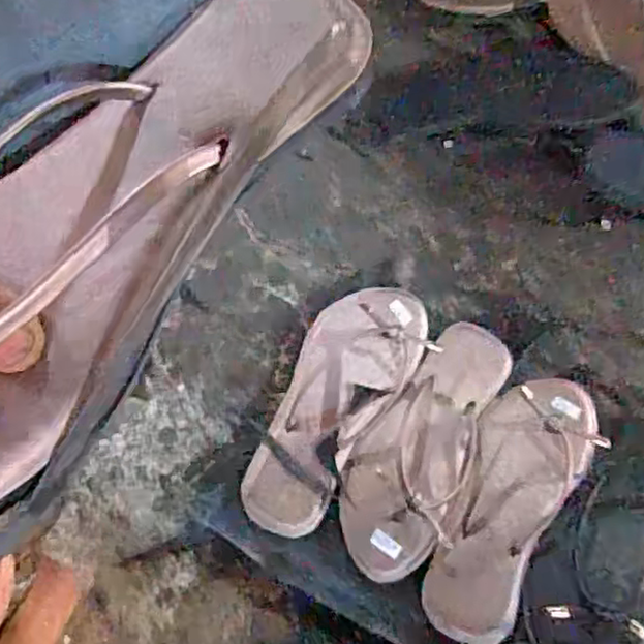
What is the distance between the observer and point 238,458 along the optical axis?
0.606 m

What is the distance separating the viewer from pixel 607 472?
1.948ft

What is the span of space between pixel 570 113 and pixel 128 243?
2.072 feet

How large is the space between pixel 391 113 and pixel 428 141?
51 mm

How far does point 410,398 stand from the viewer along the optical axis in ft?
2.035

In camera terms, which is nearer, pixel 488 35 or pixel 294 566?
pixel 294 566

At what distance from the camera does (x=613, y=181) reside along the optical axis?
729 mm

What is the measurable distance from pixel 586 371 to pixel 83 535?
18.30 inches

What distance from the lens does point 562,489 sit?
589 millimetres

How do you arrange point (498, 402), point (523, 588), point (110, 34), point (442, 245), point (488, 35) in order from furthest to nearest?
point (488, 35)
point (442, 245)
point (498, 402)
point (523, 588)
point (110, 34)

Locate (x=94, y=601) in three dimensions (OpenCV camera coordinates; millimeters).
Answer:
(-180, 221, 542)

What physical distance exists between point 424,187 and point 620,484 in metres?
0.334

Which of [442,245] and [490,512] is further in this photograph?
[442,245]

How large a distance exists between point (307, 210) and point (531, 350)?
252mm

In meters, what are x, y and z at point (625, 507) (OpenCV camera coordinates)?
(0.242, 0.148, 0.579)

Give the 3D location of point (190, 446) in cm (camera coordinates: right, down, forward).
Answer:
(-11.6, 10.9, 60.9)

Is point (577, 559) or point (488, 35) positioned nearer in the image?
point (577, 559)

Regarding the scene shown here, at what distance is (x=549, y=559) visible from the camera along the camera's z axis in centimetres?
55.7

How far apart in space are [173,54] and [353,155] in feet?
1.538

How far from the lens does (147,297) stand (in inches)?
9.75

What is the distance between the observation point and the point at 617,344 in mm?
680

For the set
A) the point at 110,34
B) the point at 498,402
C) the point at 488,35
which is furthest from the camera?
the point at 488,35

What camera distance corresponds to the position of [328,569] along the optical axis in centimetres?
56.5
